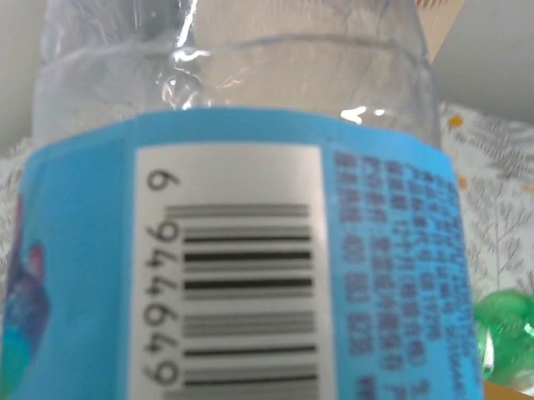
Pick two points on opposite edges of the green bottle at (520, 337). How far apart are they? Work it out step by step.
Real span ≈ 6.3 cm
Endpoints: (512, 289), (527, 373)
Span in pixels = sqrt((527 - 512)^2 + (373 - 289)^2) = 85 px
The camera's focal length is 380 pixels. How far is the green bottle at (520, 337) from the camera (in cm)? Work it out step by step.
Distance from the camera = focal length * real span / span in pixels = 380 * 6.3 / 85 = 28.2 cm
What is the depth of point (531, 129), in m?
0.499
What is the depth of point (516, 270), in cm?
36.3
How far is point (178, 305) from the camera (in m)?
0.049
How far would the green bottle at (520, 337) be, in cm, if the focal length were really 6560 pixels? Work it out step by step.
Distance from the camera = focal length * real span / span in pixels = 6560 * 6.3 / 85 = 486.2 cm
